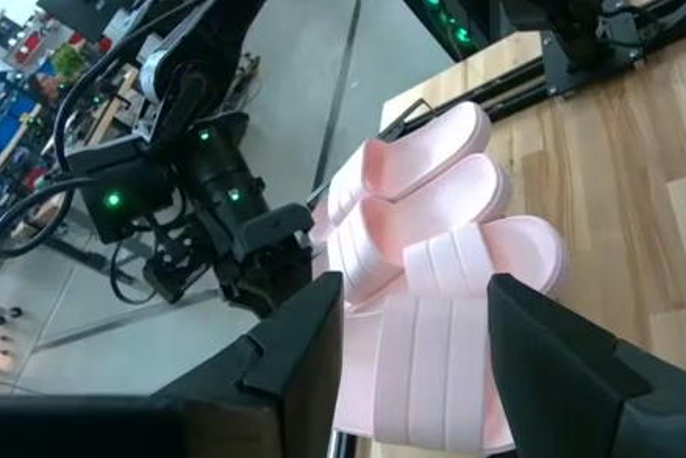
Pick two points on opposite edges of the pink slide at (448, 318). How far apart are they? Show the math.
Real size ≈ 17.4 cm
Edge pixels: (409, 445), (478, 226)
Apparent size = sqrt((478 - 409)^2 + (445 - 226)^2) = 230 px
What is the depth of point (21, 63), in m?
4.112
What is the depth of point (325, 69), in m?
3.699
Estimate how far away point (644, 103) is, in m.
0.622
